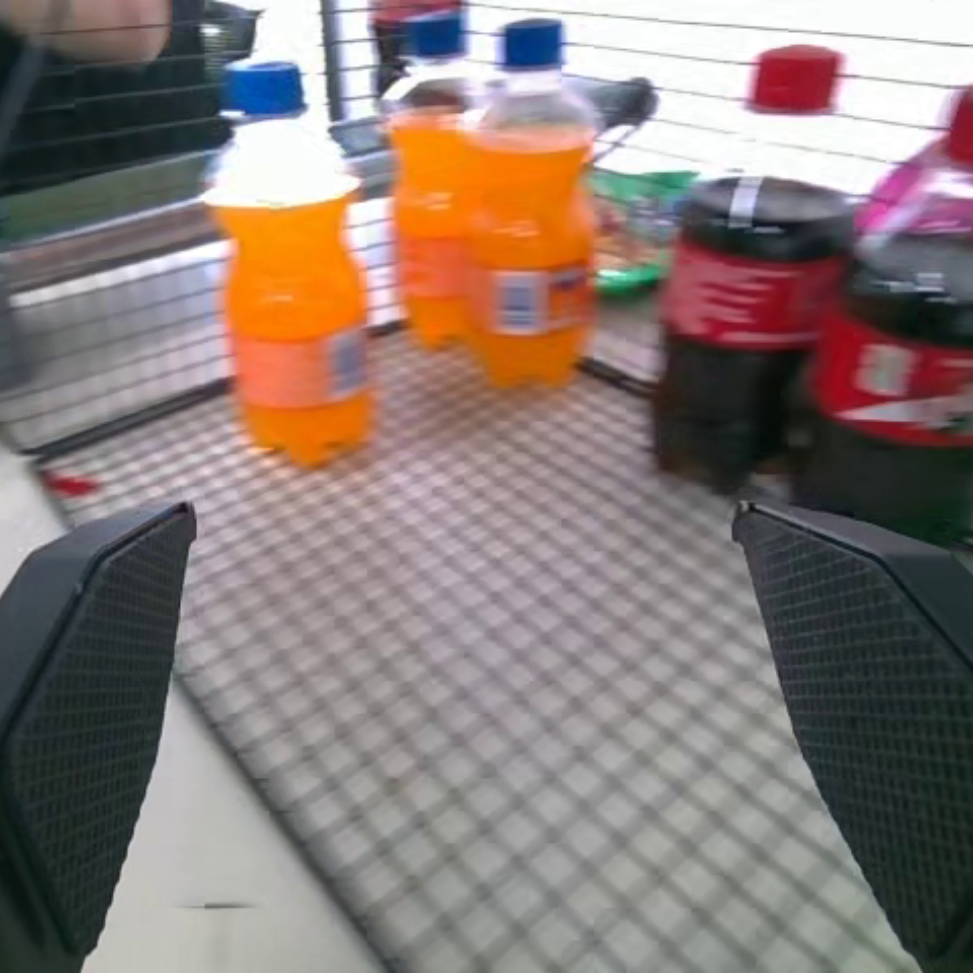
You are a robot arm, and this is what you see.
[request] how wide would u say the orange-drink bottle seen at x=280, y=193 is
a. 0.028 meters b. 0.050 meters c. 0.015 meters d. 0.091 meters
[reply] b. 0.050 meters
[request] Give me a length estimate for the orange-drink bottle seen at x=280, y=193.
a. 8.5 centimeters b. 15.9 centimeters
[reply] b. 15.9 centimeters
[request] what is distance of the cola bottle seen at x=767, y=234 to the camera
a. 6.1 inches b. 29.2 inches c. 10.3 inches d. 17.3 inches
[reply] c. 10.3 inches
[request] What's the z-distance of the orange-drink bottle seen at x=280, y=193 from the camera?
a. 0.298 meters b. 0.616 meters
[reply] a. 0.298 meters
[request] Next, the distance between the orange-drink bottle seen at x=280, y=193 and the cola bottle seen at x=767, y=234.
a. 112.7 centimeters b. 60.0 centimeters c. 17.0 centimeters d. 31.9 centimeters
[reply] c. 17.0 centimeters
